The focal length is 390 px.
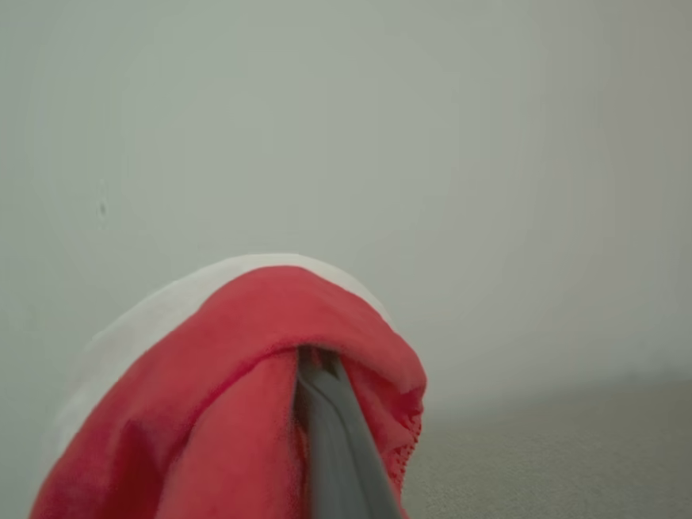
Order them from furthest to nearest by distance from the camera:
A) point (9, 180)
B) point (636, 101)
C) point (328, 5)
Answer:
point (636, 101) → point (328, 5) → point (9, 180)

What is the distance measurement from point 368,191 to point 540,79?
25.4cm

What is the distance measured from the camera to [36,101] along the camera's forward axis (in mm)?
343

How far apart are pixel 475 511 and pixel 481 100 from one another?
17.37 inches

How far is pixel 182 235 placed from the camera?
413 mm

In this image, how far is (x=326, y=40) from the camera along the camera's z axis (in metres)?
0.423

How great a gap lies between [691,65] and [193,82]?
0.662m

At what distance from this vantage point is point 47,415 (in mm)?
397

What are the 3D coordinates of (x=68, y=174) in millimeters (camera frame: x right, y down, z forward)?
(-278, -87, 364)

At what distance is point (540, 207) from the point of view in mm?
557

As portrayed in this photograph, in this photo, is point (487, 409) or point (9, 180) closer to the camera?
point (9, 180)

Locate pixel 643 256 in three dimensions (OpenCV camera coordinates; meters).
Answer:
(0.453, -0.003, 0.639)

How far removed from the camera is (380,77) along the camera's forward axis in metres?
0.450

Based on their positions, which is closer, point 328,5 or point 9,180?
point 9,180

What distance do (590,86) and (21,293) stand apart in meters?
0.718

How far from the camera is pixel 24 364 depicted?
379 millimetres

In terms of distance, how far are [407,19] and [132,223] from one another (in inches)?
14.48

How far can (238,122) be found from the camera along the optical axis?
16.16 inches

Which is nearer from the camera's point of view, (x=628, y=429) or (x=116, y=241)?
(x=116, y=241)

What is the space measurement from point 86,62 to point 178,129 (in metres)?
0.101

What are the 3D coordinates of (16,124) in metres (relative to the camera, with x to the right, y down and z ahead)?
(-0.315, -0.131, 0.340)

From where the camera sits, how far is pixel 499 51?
0.488m

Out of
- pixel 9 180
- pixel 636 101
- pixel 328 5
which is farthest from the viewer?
pixel 636 101
